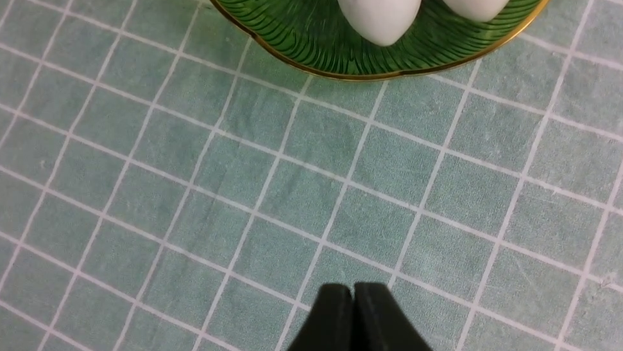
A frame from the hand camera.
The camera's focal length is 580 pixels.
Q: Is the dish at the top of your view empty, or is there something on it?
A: It has white objects on it
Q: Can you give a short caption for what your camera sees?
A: Smooth white objects rest on a gold-rimmed dish at the edge of a tile-patterned surface.
Q: Pixel (541, 247) closer than pixel (103, 209)? True or false?
A: true
Q: How far from the camera would you say the green plate at (283, 5) is in centimetres? Leave out the unit.
A: 38.5
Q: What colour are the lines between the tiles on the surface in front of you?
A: Pale, off-white
Q: What's the z-distance of pixel (231, 243) from the camera in centimetres? Leave out the unit.
A: 36.7
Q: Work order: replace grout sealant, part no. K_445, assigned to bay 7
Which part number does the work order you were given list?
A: K_445
Q: How far do you reckon pixel (541, 247) is from the green plate at (283, 5) in centimetres? Leave out the unit.
A: 22.1
